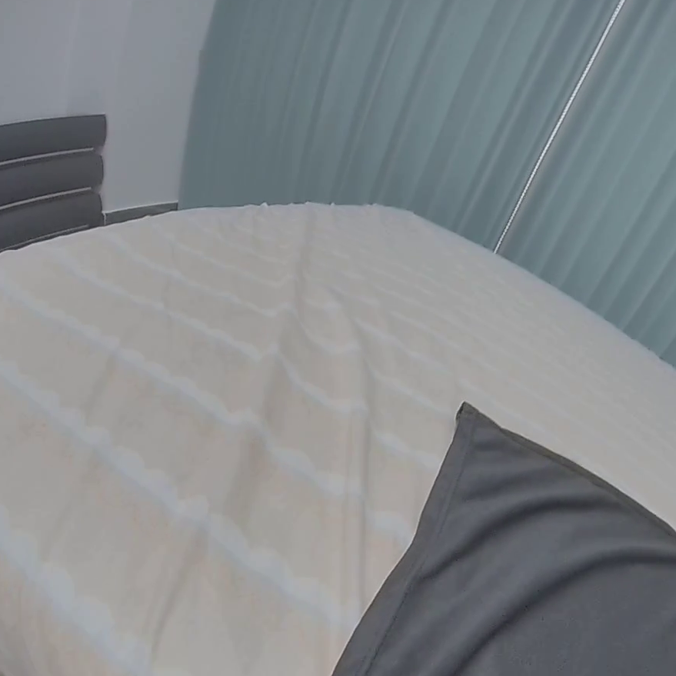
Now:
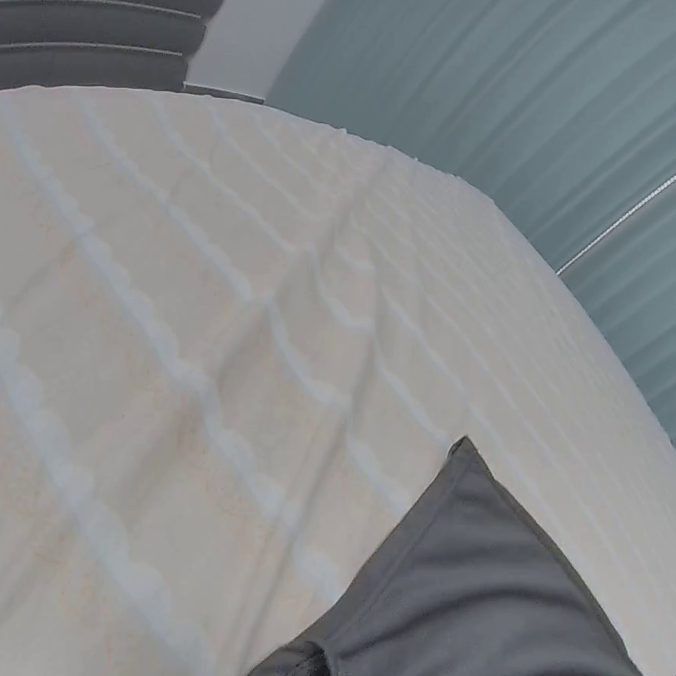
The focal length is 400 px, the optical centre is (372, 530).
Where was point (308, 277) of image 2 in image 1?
[295, 328]
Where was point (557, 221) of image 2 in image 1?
[477, 204]
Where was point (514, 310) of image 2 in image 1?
[467, 296]
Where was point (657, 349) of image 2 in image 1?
[613, 280]
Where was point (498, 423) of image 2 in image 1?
[488, 387]
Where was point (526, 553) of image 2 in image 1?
[551, 475]
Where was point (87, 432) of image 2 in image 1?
[187, 475]
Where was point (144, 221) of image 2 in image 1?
[156, 328]
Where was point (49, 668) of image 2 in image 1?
[215, 636]
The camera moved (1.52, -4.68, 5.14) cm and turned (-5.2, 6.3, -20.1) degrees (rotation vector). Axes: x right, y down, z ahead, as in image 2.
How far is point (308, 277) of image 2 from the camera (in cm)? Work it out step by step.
Match in image 1: (295, 328)
Lens distortion: too large to triangulate
Depth by eye ≈ 27.6 cm
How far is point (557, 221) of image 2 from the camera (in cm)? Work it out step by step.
Match in image 1: (477, 204)
Lens distortion: too large to triangulate
Depth by eye ≈ 116.1 cm
